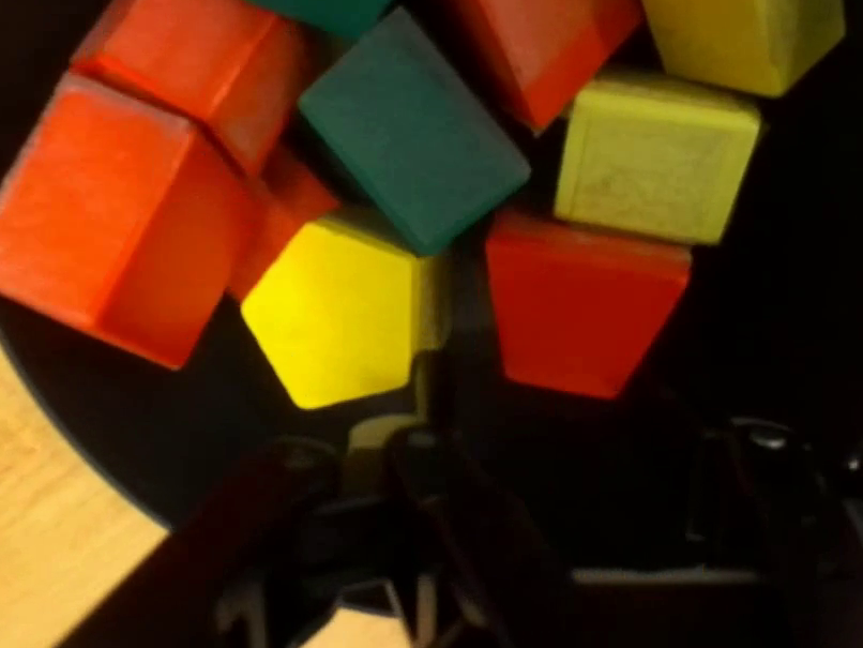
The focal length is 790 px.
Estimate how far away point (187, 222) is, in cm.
13.2
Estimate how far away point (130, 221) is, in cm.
12.4
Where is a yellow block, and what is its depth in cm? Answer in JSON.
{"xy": [741, 0], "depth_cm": 12.9}
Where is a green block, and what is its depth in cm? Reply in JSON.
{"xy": [394, 112], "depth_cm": 14.3}
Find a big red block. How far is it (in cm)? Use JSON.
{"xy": [184, 45], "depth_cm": 12.6}
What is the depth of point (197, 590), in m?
0.090
